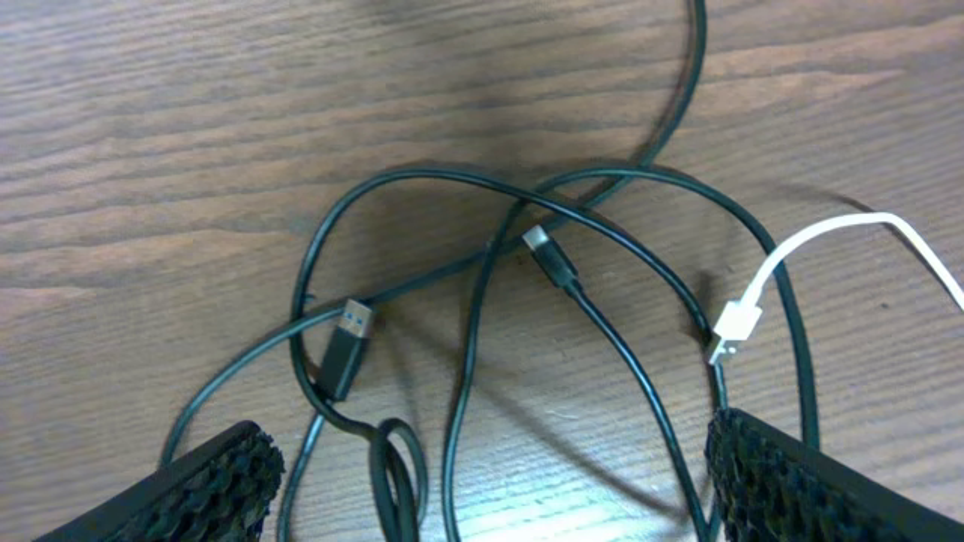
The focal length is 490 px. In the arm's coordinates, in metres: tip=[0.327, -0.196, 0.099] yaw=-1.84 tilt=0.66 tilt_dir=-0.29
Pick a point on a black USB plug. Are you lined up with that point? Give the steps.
Black USB plug: pixel (350, 337)
Going straight down, the gripper lands at: (478, 407)
Gap right in the image ≈ -0.051 m
Gap up in the image ≈ 0.026 m
Image right, in the arm's axes = (cos(yaw), sin(yaw)) = (cos(-1.84), sin(-1.84)) = (-0.266, -0.964)
Image up, in the arm's axes = (-sin(yaw), cos(yaw)) = (0.964, -0.266)
Move = gap right × image right + gap up × image up = -0.051 × (-0.266, -0.964) + 0.026 × (0.964, -0.266) = (0.039, 0.042) m
Target = tip + move = (0.327, -0.196) + (0.039, 0.042) = (0.366, -0.154) m
Distance to move = √(0.039² + 0.042²) = 0.057 m
Lined up (within 0.02 m)? 0.057 ≥ 0.02, so no
